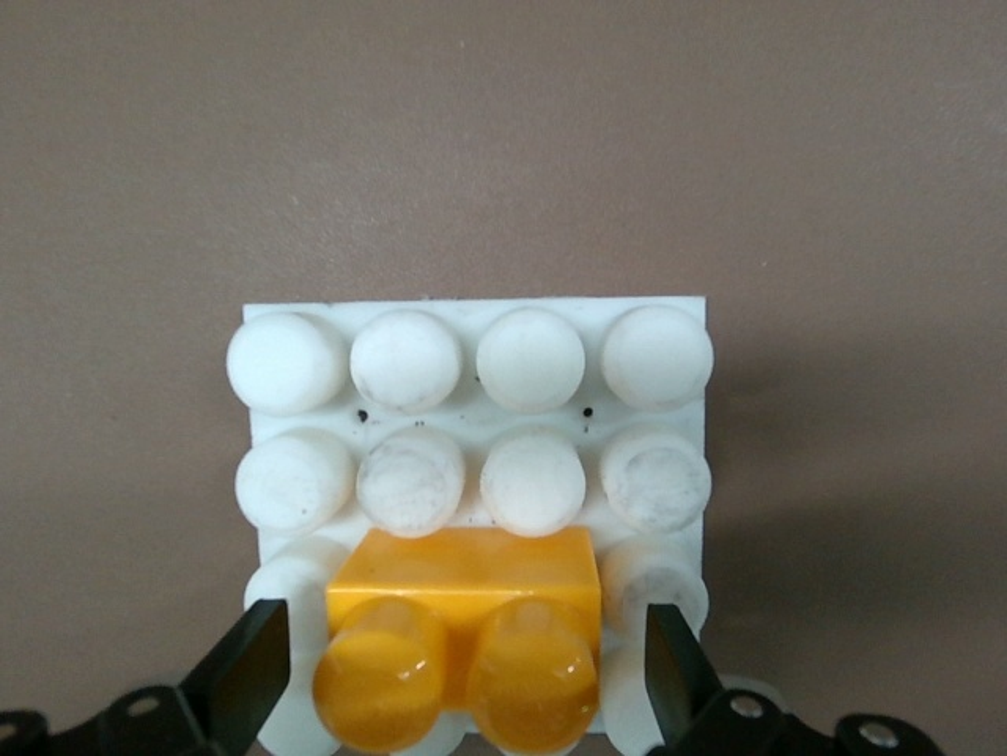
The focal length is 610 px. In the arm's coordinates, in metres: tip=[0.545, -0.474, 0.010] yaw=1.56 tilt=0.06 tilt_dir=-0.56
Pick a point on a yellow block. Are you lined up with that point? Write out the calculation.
Yellow block: pixel (477, 621)
Where the gripper would land: (470, 615)
Offset right in the picture ≈ 0.003 m
Offset up in the picture ≈ 0.009 m
Picture right, in the arm's axes = (cos(yaw), sin(yaw)) = (cos(1.56), sin(1.56)) = (0.011, 1.000)
Picture up, in the arm's axes = (-sin(yaw), cos(yaw)) = (-1.000, 0.011)
Move = offset right · picture right + offset up · picture up = 0.003 · (0.011, 1.000) + 0.009 · (-1.000, 0.011) = (-0.009, 0.003) m
New position = tip + move = (0.545, -0.474) + (-0.009, 0.003) = (0.536, -0.471) m
Length of the move = √((-0.009)² + 0.003²) = 0.009 m
Lined up (within 0.02 m)? 0.009 < 0.02, so yes
